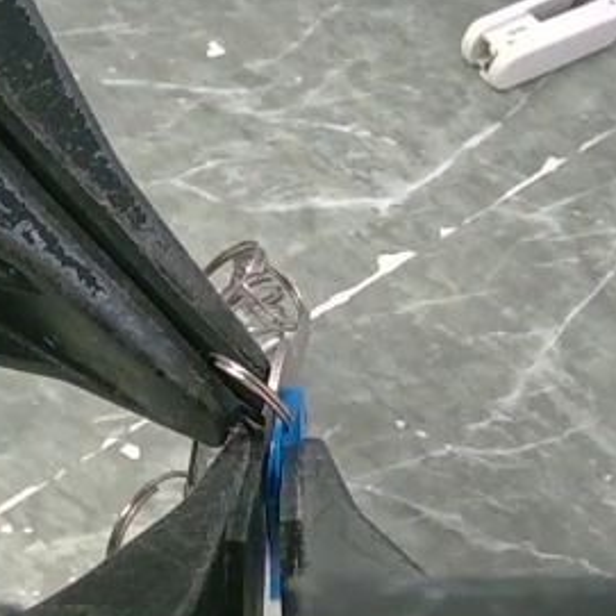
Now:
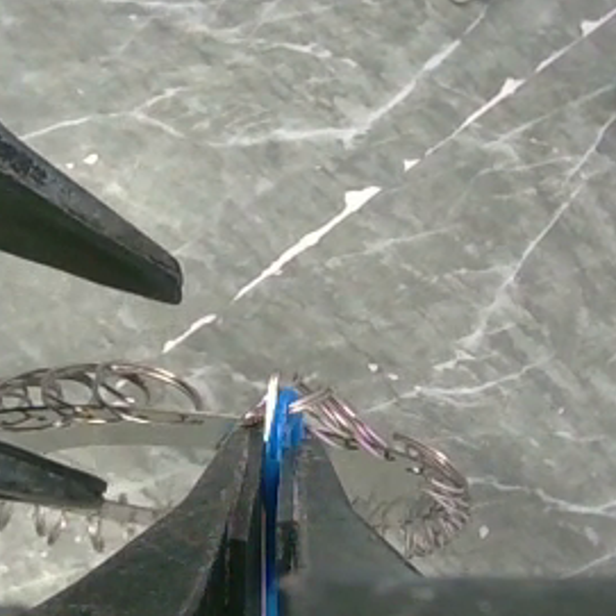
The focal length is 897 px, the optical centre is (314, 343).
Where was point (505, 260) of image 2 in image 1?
[546, 324]
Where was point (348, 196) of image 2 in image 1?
[382, 259]
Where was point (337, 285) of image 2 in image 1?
[365, 342]
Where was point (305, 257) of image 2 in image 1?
[334, 315]
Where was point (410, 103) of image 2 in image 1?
[448, 177]
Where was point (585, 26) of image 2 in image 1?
out of view
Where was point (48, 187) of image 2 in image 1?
moved
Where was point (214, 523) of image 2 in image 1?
on the gripper
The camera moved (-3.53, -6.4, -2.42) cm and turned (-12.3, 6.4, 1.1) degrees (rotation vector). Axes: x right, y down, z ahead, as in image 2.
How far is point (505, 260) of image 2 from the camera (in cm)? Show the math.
In image 1: (546, 324)
Lens distortion: small
With the camera's turn undone = (546, 324) rotated by (12.3, -6.4, -1.1) degrees = (444, 126)
Parallax in y = 126 - 260 = -134 px
Pixels from centre = 126 - 343 = -217 px
Depth = (focal length * move down - pixels from centre * move ahead) / parallax = (897 * (-6.4) - (-217) * (-2.42)) / (-134) = (-5740.8 - 525.14) / (-134) = -6265.94 / (-134) = 46.8 cm
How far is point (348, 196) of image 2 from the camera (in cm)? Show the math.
In image 1: (382, 259)
Lens distortion: small
With the camera's turn undone = (382, 259) rotated by (12.3, -6.4, -1.1) degrees = (278, 57)
Parallax in y = 57 - 196 = -139 px
Pixels from centre = 57 - 343 = -286 px
Depth = (focal length * move down - pixels from centre * move ahead) / parallax = (897 * (-6.4) - (-286) * (-2.42)) / (-139) = (-5740.8 - 692.12) / (-139) = -6432.92 / (-139) = 46.3 cm
